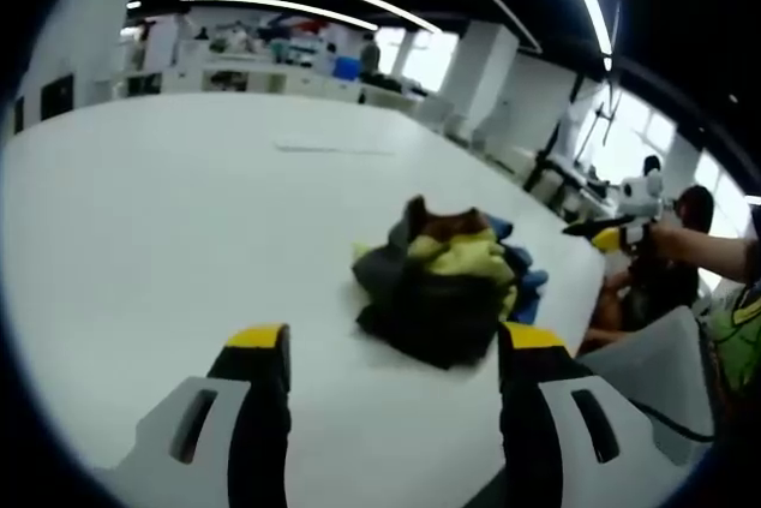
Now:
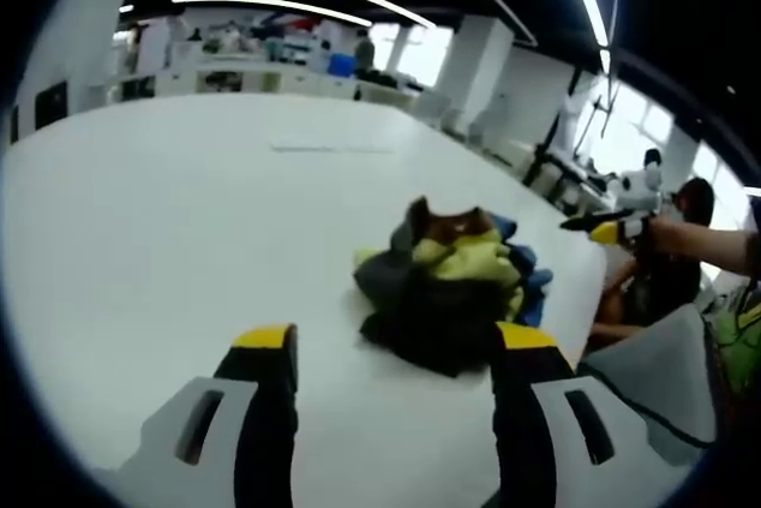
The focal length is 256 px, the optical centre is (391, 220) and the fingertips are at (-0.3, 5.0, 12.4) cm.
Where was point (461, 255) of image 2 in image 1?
[456, 251]
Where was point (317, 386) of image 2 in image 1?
[313, 379]
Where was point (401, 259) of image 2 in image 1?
[398, 254]
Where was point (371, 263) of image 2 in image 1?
[370, 257]
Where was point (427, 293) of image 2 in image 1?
[423, 287]
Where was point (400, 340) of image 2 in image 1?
[395, 332]
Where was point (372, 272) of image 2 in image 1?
[371, 265]
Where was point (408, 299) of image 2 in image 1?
[404, 292]
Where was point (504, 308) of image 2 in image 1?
[498, 305]
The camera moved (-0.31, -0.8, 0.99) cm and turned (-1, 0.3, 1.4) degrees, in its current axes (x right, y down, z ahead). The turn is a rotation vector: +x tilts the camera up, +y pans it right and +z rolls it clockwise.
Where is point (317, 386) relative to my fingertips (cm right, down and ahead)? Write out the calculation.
Match in image 1: (313, 379)
Lens distortion: too large to triangulate
Estimated depth ≈ 15.0 cm
Right of the camera ≈ -5.3 cm
Down from the camera ≈ 11.9 cm
From the fingertips = (right, down, depth) − fingertips = (-5.3, 11.9, 15.0) − (-0.3, 5.0, 12.4) = (-5.0, 6.9, 2.6) cm
Between the fingers? no
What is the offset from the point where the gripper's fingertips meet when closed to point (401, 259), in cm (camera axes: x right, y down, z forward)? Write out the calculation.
Match in image 1: (398, 254)
Lens distortion: small
With the camera's turn undone = (398, 254) rotated by (1, -0.3, -1.4) degrees = (397, 249)
Shift in y = 249 − 259 = -10 px
Pixels from centre = 249 − 220 = 29 px
Depth = (focal length × move down − pixels from centre × move ahead) / shift = (256 × (-0.8) − 29 × 0.99) / (-10) = (-204.8 − 28.71) / (-10) = -233.51 / (-10) = 23.4 cm
Right of the camera = (x − centre x) × depth / focal length = (401 − 391) × 23.4 / 256 = 0.9 cm
Down from the camera = (y − centre y) × depth / focal length = (259 − 220) × 23.4 / 256 = 3.6 cm
From the fingertips = (right, down, depth) − fingertips = (0.9, 3.6, 23.4) − (-0.3, 5.0, 12.4) = (1.2, -1.4, 11.0) cm
Between the fingers? no
